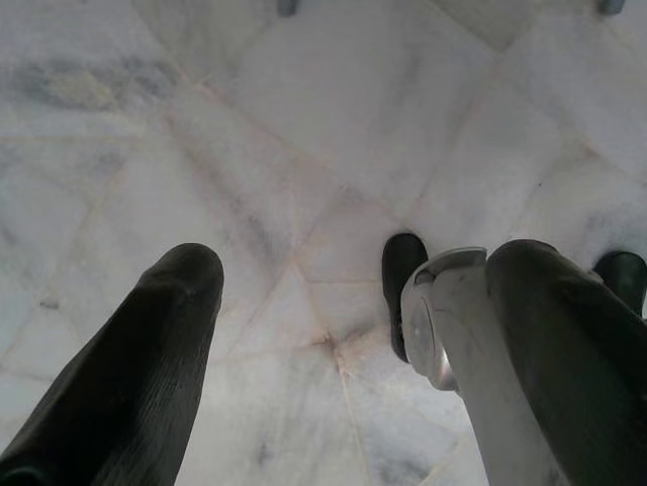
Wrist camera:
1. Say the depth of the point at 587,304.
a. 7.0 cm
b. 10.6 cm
a
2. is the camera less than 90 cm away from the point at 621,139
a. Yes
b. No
a
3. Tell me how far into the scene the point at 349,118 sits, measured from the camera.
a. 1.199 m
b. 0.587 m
b
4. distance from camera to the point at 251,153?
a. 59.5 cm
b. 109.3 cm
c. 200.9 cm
a
